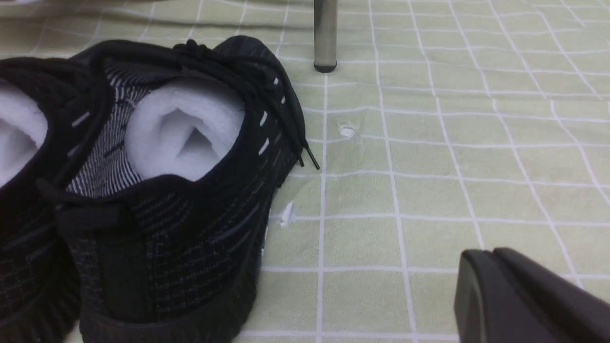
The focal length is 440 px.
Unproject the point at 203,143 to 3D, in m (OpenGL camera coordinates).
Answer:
(-0.061, 0.017, -0.267)

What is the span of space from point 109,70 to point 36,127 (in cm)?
5.4

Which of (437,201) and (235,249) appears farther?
(437,201)

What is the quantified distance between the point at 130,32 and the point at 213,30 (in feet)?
0.293

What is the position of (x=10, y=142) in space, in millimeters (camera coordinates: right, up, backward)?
(-158, 15, -237)

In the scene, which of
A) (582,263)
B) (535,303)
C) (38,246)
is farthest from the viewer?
(582,263)

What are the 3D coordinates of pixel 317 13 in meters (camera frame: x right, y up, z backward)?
(0.012, 0.146, -0.410)

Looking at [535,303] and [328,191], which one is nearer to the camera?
[535,303]

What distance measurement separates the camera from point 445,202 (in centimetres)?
30.2

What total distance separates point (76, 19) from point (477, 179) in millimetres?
469

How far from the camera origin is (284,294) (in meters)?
0.250

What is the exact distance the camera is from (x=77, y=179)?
0.719 ft

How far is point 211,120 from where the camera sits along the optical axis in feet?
0.823

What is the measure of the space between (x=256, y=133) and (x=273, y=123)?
0.037 m

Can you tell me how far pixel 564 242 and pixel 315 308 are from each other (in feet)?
0.531

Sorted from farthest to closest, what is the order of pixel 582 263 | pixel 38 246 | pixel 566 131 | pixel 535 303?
pixel 566 131 > pixel 582 263 > pixel 38 246 > pixel 535 303

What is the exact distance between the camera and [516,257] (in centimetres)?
10.9

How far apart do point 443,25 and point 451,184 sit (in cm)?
26.9

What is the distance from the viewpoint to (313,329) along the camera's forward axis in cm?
23.4

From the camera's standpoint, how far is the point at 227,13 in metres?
0.525

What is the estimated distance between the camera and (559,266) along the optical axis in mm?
264

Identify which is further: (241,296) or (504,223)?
(504,223)

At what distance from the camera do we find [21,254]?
201 millimetres
